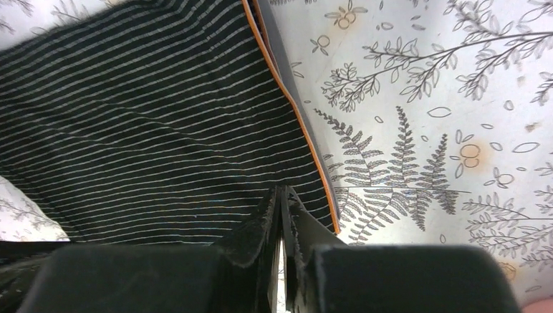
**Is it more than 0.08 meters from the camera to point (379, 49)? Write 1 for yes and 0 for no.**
1

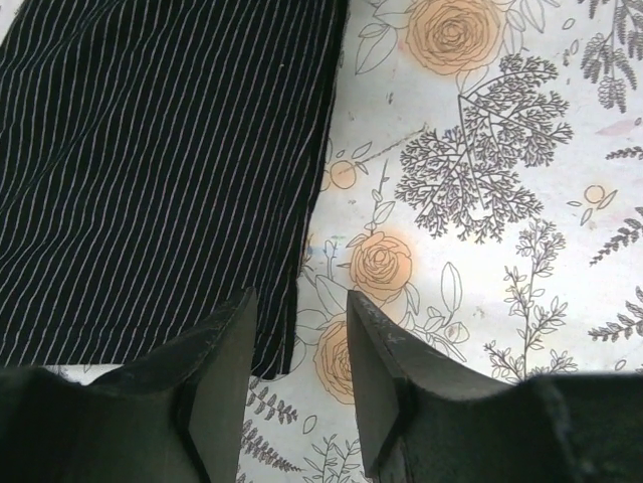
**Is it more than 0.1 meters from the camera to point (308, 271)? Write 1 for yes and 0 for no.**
1

